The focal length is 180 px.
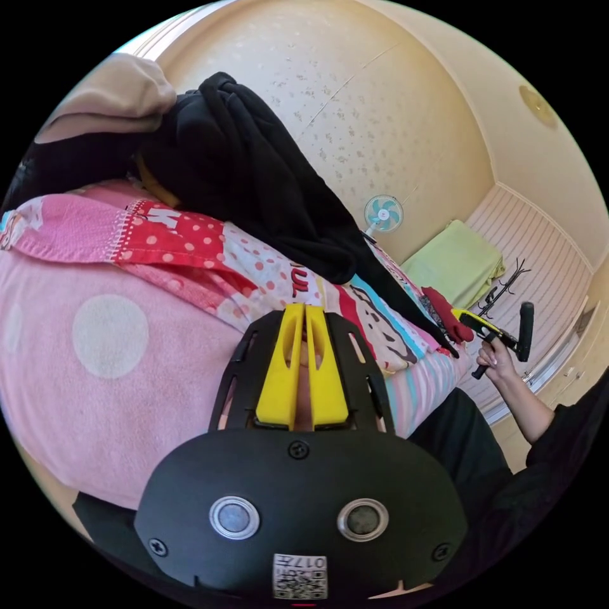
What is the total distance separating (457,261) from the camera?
1648 mm

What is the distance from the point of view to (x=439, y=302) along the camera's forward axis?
808 millimetres

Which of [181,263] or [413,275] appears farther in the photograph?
[413,275]

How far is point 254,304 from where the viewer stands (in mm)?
126

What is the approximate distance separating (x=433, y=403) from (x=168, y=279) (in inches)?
14.25

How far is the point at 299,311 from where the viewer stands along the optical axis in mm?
116

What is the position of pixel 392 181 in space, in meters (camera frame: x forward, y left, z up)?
(1.329, -0.806, 1.235)

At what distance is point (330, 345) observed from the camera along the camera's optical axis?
0.301 feet

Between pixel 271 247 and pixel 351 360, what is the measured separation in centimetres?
18.3

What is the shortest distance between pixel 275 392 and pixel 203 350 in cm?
4.9

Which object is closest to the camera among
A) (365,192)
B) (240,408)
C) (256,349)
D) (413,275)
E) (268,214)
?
(240,408)

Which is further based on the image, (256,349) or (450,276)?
(450,276)

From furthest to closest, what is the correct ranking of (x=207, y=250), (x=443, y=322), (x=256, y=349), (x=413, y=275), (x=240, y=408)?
(x=413, y=275), (x=443, y=322), (x=207, y=250), (x=256, y=349), (x=240, y=408)

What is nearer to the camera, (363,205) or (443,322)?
(443,322)

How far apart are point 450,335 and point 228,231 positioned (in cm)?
97.9

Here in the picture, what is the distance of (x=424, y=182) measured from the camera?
1.342m

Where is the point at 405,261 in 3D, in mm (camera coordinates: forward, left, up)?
(2168, -1330, 680)

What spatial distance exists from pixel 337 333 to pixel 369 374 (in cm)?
3.1

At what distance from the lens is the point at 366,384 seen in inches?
2.84

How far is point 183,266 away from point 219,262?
2.8 centimetres

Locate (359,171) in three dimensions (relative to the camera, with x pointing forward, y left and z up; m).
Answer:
(1.230, -0.444, 1.205)

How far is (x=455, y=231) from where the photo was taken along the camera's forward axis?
1709mm

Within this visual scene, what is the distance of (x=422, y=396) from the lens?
202 mm
